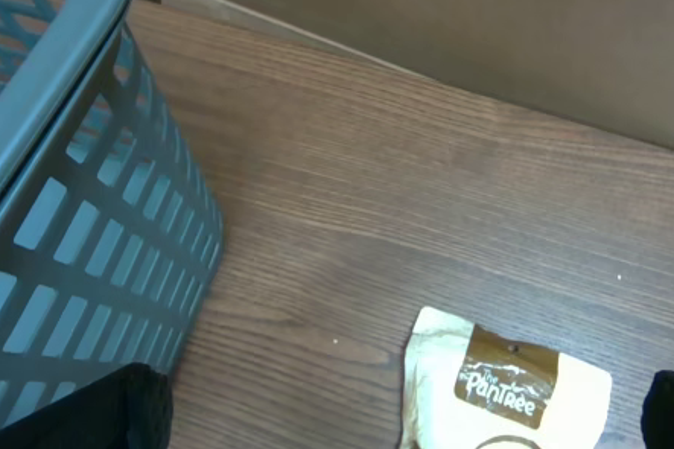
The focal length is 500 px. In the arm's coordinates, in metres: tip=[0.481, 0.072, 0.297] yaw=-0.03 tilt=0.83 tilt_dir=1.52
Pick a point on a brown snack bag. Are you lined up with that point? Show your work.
Brown snack bag: pixel (507, 401)
Spot straight below the gripper: (386, 409)
Error right in the image ≈ 0.087 m
Error up in the image ≈ 0.007 m
Image right, in the arm's axes = (cos(yaw), sin(yaw)) = (cos(-0.03), sin(-0.03)) = (1.000, -0.030)
Image up, in the arm's axes = (-sin(yaw), cos(yaw)) = (0.030, 1.000)
Move = error right × image right + error up × image up = 0.087 × (1.000, -0.030) + 0.007 × (0.030, 1.000) = (0.087, 0.004) m
Goal = tip + move = (0.481, 0.072) + (0.087, 0.004) = (0.568, 0.076) m
Length of the move = √(0.087² + 0.004²) = 0.087 m
Lined up (within 0.02 m)? 0.087 ≥ 0.02, so no
